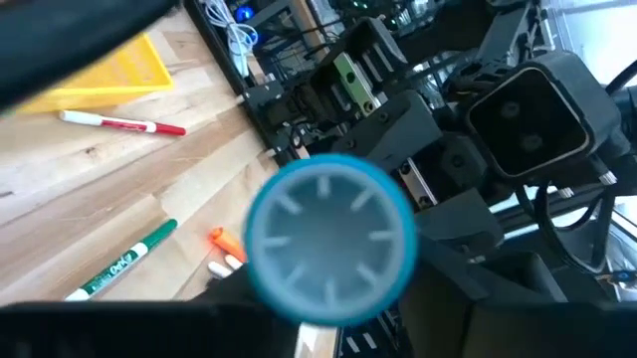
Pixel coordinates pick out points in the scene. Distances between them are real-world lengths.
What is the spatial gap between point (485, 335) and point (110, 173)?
318 millimetres

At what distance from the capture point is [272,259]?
0.199 feet

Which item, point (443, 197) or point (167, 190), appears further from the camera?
point (167, 190)

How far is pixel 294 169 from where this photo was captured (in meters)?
0.063

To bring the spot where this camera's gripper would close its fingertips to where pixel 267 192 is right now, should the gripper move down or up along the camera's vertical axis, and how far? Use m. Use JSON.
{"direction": "up", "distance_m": 0.017}

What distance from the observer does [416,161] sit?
0.174 metres

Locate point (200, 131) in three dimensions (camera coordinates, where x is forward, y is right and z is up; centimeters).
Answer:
(43.2, -16.1, 6.8)

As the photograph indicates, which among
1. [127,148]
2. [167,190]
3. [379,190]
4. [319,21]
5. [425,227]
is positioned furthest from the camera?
[319,21]

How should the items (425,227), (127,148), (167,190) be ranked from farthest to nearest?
1. (167,190)
2. (127,148)
3. (425,227)

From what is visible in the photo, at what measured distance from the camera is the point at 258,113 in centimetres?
56.9

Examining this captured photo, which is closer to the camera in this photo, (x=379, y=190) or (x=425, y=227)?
(x=379, y=190)

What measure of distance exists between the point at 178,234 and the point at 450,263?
1.014ft

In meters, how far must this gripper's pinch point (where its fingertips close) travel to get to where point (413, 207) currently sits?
0.080

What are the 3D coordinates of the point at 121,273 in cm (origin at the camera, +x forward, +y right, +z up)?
(25.8, -16.0, -7.4)

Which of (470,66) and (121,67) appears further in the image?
(121,67)

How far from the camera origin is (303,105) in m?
0.564

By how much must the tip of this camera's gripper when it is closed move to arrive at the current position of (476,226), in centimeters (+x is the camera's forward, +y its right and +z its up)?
(3.4, 6.0, -0.1)

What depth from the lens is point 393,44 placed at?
17.4cm

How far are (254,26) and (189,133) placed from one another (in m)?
1.648

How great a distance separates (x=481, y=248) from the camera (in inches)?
5.76

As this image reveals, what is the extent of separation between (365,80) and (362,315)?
15.0cm

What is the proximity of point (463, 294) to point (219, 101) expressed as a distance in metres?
0.506

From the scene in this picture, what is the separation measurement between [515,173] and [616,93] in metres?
0.084

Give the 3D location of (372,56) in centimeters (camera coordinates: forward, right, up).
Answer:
(18.0, 2.9, 7.1)

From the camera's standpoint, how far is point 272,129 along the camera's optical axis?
0.586 metres

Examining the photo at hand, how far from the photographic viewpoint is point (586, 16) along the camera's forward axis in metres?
3.469

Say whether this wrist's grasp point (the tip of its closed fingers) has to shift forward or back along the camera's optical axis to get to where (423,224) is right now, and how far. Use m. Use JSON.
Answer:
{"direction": "forward", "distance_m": 0.033}
